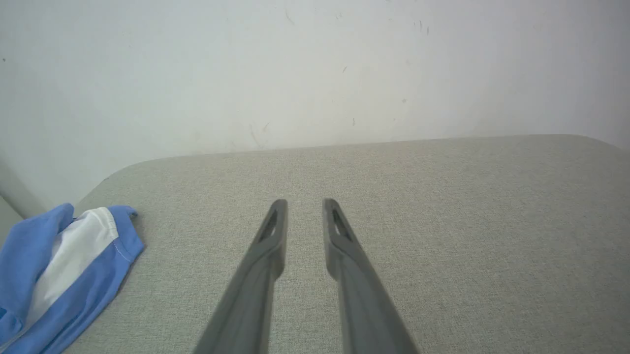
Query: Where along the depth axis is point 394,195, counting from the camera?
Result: 329 mm
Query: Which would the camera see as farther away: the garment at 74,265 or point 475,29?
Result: point 475,29
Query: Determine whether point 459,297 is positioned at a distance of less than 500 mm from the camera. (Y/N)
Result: Y
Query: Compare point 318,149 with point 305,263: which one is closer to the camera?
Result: point 305,263
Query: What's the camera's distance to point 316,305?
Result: 222 mm
